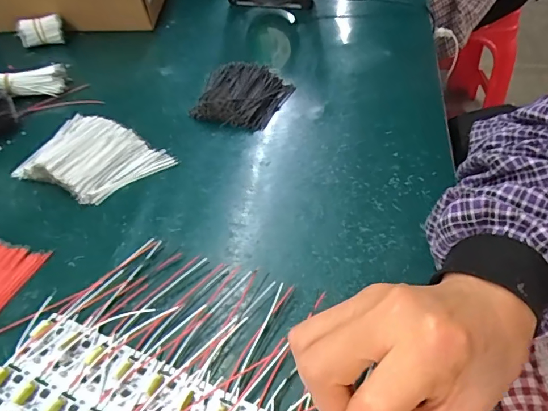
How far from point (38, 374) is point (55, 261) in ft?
0.305

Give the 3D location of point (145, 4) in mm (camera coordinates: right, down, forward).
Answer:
(-177, -277, 619)

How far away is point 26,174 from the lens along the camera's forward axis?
16.47 inches

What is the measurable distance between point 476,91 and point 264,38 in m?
1.272

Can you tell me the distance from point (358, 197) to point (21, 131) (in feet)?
1.173

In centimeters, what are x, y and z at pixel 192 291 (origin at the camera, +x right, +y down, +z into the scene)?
(-5.8, 6.2, 31.9)

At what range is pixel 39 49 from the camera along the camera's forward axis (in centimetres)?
60.8

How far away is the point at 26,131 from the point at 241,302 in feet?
1.061

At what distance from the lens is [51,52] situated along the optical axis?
60.3cm

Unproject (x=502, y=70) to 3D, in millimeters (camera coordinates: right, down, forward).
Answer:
(672, -396, 1239)

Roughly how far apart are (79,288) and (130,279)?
37 mm

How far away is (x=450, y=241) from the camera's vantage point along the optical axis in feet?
0.901

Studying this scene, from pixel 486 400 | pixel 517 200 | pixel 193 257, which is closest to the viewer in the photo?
pixel 486 400

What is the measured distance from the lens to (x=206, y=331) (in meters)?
0.299

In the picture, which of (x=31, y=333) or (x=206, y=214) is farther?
(x=206, y=214)

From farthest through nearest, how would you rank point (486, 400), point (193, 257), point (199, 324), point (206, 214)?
point (206, 214)
point (193, 257)
point (199, 324)
point (486, 400)

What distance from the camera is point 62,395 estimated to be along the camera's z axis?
0.274 metres

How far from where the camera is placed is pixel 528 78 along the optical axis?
70.40 inches

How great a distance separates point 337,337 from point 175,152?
0.947ft

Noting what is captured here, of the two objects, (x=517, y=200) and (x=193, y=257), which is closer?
(x=517, y=200)

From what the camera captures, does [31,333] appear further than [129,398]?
Yes

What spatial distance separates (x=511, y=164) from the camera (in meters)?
0.277

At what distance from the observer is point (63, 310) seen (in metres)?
0.317
